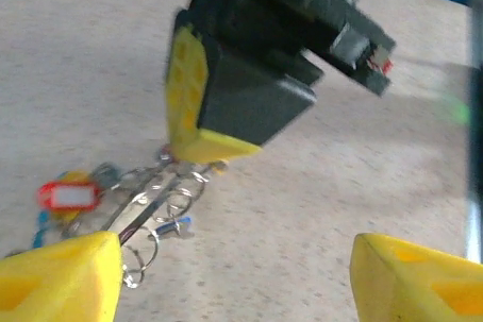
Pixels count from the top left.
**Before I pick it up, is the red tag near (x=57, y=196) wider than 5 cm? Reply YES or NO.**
NO

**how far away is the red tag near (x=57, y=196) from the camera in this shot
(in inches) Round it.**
13 in

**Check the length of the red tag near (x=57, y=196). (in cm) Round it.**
5 cm

